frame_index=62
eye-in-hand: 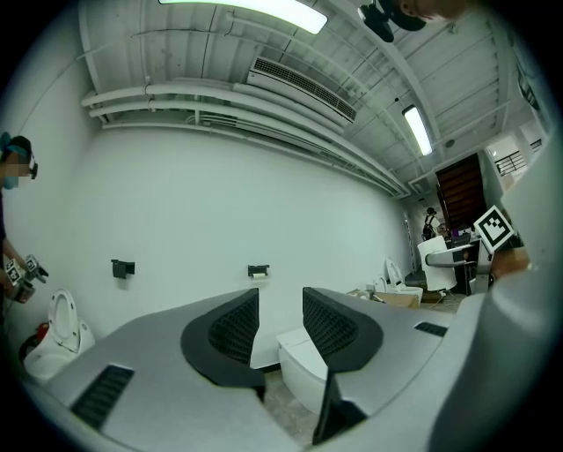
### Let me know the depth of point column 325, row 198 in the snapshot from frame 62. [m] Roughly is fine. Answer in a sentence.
Point column 325, row 198 in the snapshot from frame 62 is at a depth of 1.8 m.

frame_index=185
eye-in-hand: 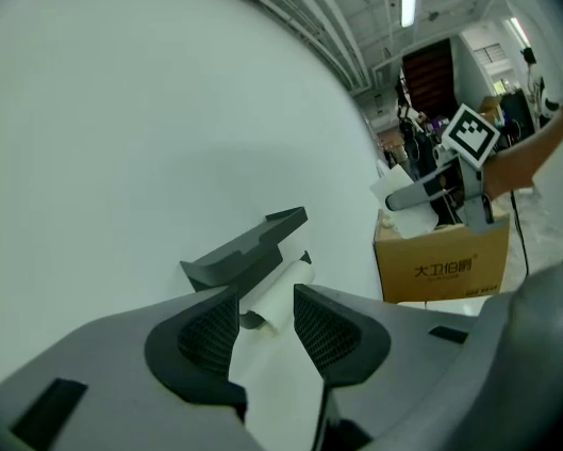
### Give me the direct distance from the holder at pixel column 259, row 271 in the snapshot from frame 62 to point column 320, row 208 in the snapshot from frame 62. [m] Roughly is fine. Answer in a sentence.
The vector from the holder at pixel column 259, row 271 in the snapshot from frame 62 to point column 320, row 208 in the snapshot from frame 62 has a length of 1.1 m.

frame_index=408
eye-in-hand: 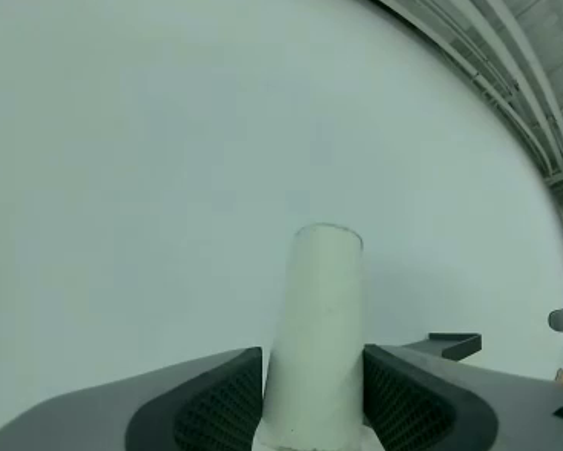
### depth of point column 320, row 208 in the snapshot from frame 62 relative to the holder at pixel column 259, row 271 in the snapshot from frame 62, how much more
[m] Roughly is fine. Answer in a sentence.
Subtracting the depth of the holder at pixel column 259, row 271 in the snapshot from frame 62 from that of point column 320, row 208 in the snapshot from frame 62 gives 0.5 m.

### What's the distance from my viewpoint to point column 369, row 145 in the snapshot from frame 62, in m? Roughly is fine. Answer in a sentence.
The estimated depth of point column 369, row 145 in the snapshot from frame 62 from the camera is 2.0 m.

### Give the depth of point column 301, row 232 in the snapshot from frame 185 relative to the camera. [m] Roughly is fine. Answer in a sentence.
From where the picture was taken, point column 301, row 232 in the snapshot from frame 185 is about 0.4 m away.

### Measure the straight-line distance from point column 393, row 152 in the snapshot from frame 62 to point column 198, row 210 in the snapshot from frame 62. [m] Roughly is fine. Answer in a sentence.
The 3D distance between point column 393, row 152 in the snapshot from frame 62 and point column 198, row 210 in the snapshot from frame 62 comes to 3.4 m.

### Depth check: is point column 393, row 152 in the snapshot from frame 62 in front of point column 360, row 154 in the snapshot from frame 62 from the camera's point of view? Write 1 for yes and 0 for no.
0

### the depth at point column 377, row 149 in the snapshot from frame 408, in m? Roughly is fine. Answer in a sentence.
From the lens, point column 377, row 149 in the snapshot from frame 408 is about 0.4 m away.

